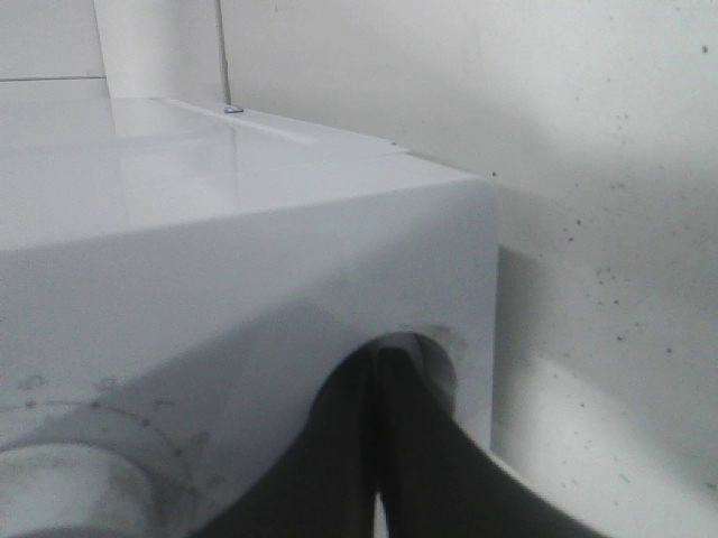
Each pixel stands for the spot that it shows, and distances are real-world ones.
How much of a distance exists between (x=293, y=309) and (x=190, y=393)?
21 mm

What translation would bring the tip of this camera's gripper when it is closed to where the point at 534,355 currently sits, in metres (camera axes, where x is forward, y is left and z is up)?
(0.023, -0.039, 0.012)

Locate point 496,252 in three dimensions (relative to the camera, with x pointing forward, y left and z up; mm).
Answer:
(118, -29, -1)

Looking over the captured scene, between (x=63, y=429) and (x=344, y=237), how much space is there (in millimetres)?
53

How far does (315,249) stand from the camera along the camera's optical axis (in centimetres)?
9.7

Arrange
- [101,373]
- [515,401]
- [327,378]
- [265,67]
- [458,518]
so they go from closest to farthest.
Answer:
1. [458,518]
2. [101,373]
3. [327,378]
4. [515,401]
5. [265,67]

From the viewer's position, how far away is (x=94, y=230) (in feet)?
0.272

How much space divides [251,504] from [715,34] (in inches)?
3.89

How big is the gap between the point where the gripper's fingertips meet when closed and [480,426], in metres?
0.028

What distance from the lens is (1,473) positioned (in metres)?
0.075

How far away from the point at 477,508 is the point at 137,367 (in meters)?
0.053

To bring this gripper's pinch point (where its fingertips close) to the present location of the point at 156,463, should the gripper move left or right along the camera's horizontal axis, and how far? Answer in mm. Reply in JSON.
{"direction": "left", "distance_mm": 37}

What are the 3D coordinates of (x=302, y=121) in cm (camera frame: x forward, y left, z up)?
(23.2, 2.3, 5.3)

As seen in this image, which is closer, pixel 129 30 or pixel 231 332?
pixel 231 332

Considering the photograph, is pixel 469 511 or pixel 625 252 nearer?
pixel 469 511

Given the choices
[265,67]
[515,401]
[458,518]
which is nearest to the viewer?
[458,518]

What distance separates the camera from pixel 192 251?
8.7 centimetres

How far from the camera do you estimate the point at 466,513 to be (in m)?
0.064

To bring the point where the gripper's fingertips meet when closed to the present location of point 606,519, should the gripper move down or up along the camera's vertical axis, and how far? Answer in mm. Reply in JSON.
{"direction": "down", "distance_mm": 22}

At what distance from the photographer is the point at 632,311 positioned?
0.371 ft

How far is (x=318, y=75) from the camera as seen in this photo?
223mm

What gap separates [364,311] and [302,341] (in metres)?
0.013

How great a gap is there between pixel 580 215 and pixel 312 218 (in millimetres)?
61

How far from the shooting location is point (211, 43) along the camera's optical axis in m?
0.342

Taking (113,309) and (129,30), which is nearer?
(113,309)

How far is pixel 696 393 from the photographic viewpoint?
10.4 cm

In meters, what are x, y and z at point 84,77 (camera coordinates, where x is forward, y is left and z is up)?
(0.757, 0.367, 0.228)
